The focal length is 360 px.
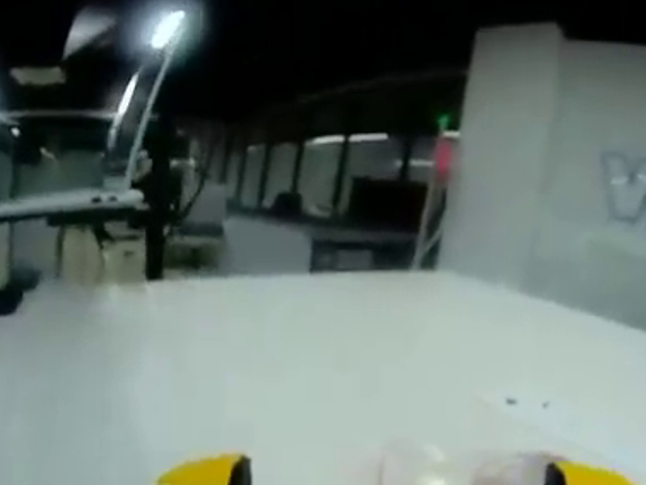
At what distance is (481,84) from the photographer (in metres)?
2.434

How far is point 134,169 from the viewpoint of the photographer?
43.6 cm

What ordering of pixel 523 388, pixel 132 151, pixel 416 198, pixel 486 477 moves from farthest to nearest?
pixel 416 198 → pixel 132 151 → pixel 523 388 → pixel 486 477

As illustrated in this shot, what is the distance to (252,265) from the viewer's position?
246.1 cm

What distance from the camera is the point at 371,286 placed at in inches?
27.65

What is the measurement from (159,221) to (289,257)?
1.610 m

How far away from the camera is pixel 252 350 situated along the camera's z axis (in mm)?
339

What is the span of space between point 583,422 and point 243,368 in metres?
0.307

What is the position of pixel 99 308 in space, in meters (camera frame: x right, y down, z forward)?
(-0.289, 0.069, 0.396)

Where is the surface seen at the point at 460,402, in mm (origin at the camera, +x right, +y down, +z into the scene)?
(114, 133, 268)

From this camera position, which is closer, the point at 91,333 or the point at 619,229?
the point at 91,333

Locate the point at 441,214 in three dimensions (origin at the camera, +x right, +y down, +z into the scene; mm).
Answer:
(877, -225, 2615)

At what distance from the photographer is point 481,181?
7.924 ft

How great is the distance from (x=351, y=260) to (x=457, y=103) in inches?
74.43

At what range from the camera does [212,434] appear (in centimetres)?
20.0

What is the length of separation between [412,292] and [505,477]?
1.688 ft

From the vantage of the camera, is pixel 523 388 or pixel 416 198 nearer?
pixel 523 388

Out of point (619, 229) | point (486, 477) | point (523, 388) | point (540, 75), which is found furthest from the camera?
point (540, 75)

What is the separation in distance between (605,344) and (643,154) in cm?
219.9

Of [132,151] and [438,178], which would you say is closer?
[132,151]

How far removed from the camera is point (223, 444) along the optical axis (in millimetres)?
192

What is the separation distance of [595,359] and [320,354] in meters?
0.386

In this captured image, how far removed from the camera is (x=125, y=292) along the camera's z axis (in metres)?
0.475
